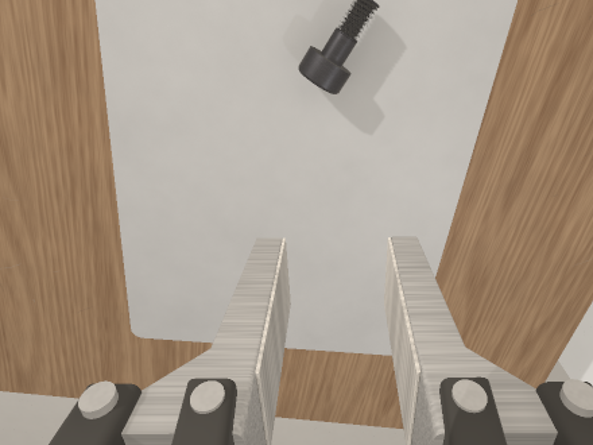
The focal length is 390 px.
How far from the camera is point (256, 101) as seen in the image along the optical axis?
0.332 metres

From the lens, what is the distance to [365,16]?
0.271 metres

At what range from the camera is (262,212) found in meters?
0.386

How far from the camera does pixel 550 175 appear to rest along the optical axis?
35.1cm

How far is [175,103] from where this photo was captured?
0.337m

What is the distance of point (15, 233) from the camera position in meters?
0.414

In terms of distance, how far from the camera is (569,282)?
412 mm

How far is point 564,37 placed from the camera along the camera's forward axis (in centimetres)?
28.9

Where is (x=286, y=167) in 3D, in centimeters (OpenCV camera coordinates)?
(-0.8, -5.2, 36.1)

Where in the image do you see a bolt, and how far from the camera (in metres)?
[337, 49], 0.279 metres
